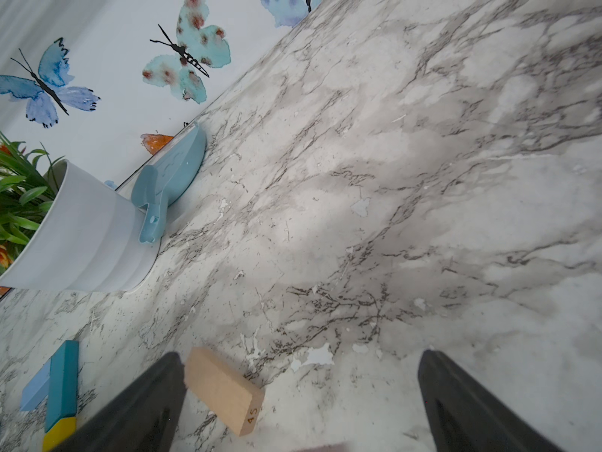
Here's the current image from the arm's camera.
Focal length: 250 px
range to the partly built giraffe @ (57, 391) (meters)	0.29
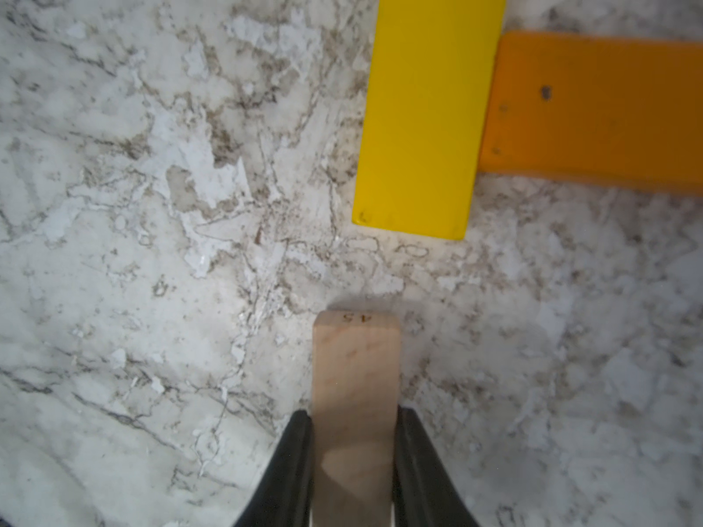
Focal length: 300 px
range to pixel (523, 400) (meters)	0.09
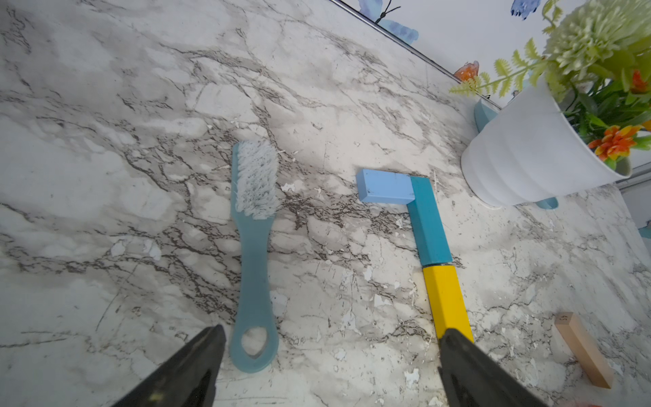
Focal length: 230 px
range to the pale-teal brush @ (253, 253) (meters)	0.17
